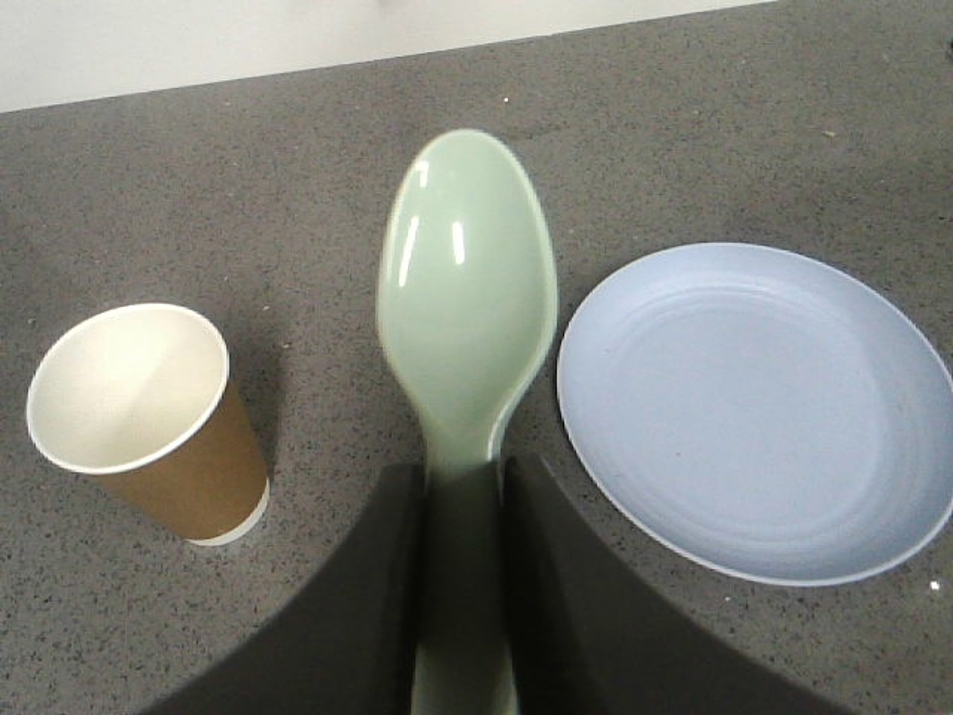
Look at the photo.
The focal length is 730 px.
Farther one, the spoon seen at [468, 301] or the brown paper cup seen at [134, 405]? The more distant is the brown paper cup.
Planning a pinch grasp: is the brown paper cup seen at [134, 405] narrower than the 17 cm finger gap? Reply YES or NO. YES
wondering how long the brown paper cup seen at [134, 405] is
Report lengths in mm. Around 125 mm, longest side.
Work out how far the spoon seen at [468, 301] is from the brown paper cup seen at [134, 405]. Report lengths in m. Best guess: 0.295 m.
